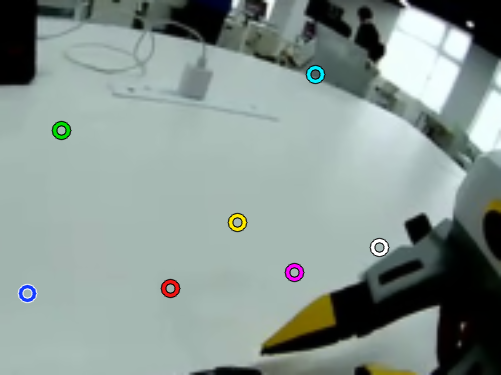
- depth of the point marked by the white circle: 14.8 inches
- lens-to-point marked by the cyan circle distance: 61.6 inches
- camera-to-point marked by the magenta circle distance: 10.8 inches
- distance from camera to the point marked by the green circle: 11.9 inches
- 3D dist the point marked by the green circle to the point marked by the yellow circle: 7.9 inches
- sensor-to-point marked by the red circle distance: 8.1 inches
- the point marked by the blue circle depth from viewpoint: 6.1 inches
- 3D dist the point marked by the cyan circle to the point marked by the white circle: 53.1 inches
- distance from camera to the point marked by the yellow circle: 11.7 inches
